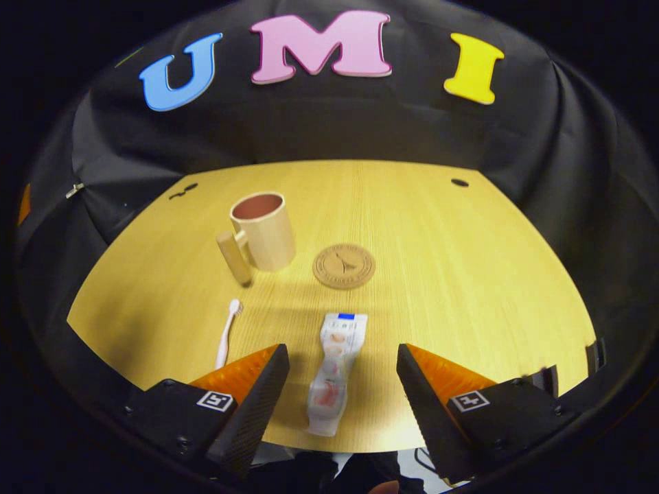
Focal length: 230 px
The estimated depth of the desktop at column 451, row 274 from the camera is 0.282 meters.
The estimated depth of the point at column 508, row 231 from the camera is 0.339 meters.
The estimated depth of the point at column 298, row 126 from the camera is 0.556 meters.
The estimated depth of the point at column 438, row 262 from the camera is 0.304 meters.
